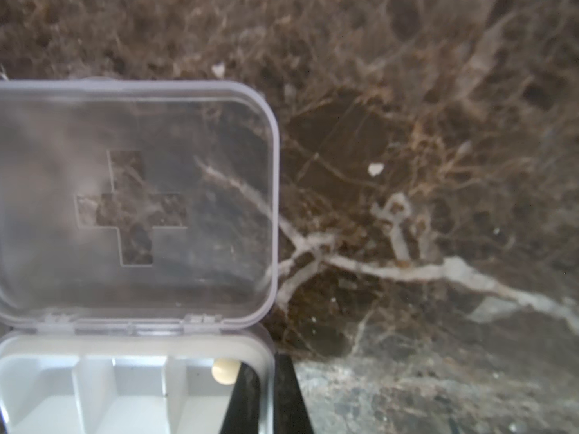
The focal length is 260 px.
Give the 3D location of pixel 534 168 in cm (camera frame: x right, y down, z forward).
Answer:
(6.5, -1.2, 7.8)

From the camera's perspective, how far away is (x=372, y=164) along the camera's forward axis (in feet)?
0.27

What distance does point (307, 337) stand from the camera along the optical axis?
97 mm

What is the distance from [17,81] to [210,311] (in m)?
0.10

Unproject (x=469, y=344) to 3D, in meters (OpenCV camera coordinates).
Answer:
(0.058, 0.039, 0.091)

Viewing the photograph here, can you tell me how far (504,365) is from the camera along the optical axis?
9.2 cm

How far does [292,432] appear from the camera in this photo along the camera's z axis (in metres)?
0.06

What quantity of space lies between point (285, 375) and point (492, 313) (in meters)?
0.07

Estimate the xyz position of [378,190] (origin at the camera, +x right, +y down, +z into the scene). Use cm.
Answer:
(2.6, -0.7, 8.3)

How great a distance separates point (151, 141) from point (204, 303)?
2.30 inches

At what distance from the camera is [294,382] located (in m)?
0.08

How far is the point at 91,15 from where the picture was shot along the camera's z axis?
7.9cm

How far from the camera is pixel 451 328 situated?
0.09m

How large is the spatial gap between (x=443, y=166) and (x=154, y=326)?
101 millimetres

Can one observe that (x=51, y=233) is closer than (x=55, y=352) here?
No

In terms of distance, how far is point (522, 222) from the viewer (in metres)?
0.08

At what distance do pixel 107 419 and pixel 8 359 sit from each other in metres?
0.04

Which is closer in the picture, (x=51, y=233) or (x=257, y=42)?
(x=257, y=42)

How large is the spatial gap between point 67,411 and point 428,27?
160mm

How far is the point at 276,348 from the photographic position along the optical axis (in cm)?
10.0
